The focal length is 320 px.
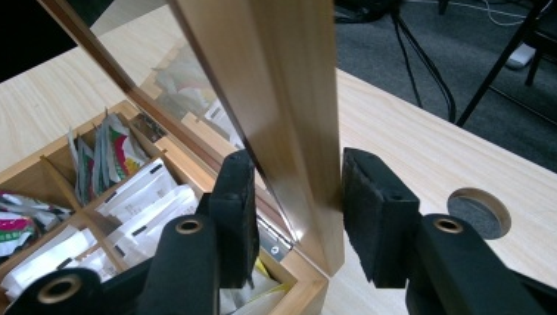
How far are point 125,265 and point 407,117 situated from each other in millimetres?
306

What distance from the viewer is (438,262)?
0.201ft

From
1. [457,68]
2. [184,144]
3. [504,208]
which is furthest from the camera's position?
[457,68]

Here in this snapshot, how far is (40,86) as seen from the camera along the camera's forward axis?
0.417m

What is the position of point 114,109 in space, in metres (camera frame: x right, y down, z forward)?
(-0.142, -0.041, 0.272)

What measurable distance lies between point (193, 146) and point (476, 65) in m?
1.499

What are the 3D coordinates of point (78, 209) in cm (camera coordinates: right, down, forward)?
(-13.4, 3.5, 21.1)

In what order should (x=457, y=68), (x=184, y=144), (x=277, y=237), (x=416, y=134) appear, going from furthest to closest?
(x=457, y=68) → (x=416, y=134) → (x=184, y=144) → (x=277, y=237)

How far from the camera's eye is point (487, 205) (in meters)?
0.294

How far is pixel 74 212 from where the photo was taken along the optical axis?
0.213m

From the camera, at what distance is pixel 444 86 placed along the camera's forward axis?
129.1 cm

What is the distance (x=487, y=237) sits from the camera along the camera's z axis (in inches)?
10.68

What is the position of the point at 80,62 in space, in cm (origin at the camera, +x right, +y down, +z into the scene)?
(-28.4, -13.6, 44.5)

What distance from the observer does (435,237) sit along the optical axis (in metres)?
0.066

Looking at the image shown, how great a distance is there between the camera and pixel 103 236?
208 millimetres

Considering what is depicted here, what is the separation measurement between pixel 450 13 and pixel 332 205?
6.225 feet

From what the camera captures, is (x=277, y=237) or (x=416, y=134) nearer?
(x=277, y=237)

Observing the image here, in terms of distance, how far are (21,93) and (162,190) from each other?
32.4 cm

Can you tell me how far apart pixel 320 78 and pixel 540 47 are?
3.470ft

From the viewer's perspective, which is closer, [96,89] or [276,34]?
[276,34]

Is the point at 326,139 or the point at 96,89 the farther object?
the point at 96,89

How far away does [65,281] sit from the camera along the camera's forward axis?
0.184ft

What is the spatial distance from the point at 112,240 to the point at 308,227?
153 millimetres
